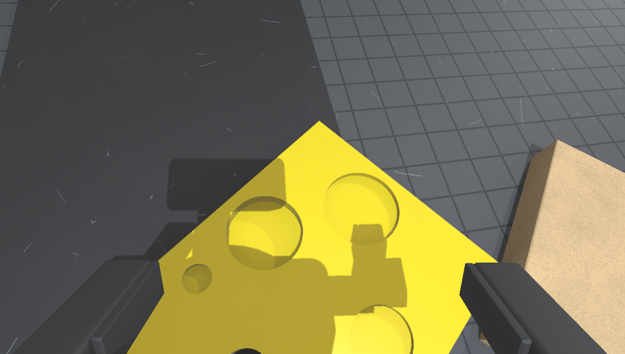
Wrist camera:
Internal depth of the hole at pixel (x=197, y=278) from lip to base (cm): 0.4
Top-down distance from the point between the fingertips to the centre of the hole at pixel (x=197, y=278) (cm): 5.5
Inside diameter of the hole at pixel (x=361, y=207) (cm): 5.0
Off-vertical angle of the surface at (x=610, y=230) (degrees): 90
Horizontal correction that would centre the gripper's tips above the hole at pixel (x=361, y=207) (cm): 7.7
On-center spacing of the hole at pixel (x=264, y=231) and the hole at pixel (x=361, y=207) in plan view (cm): 6.4
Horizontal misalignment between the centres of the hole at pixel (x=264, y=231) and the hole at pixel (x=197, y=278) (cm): 4.5
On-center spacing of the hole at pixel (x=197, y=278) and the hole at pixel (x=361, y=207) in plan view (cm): 10.7
